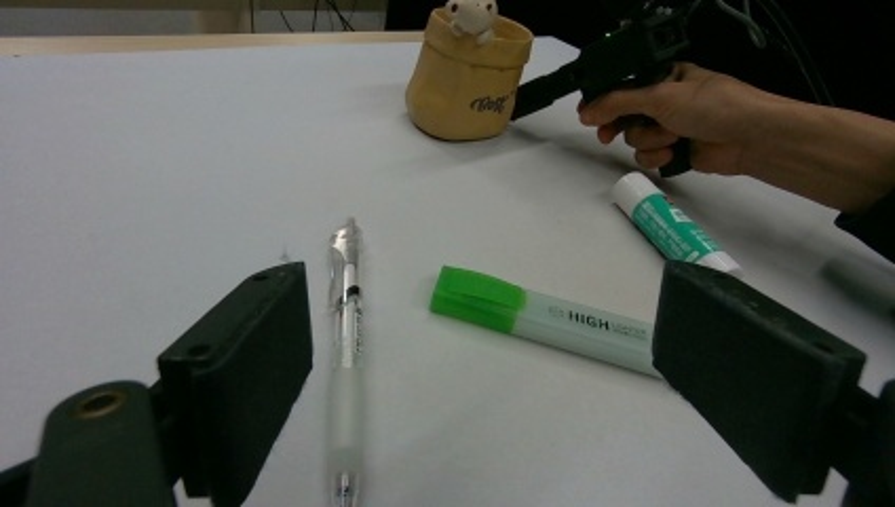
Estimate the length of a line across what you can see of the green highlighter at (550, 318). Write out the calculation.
True size: about 2.2 cm
Opposite edges: (543, 343), (556, 298)
Apparent size = sqrt((556 - 543)^2 + (343 - 298)^2) = 47 px
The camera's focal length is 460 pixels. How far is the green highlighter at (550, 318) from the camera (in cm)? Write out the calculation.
Distance = focal length * true size / apparent size = 460 * 2.2 / 47 = 21.5 cm
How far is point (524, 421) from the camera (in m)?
0.178
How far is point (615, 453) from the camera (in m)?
0.175
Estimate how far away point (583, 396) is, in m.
0.193
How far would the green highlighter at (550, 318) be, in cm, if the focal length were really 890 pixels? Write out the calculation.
Distance = focal length * true size / apparent size = 890 * 2.2 / 47 = 41.7 cm
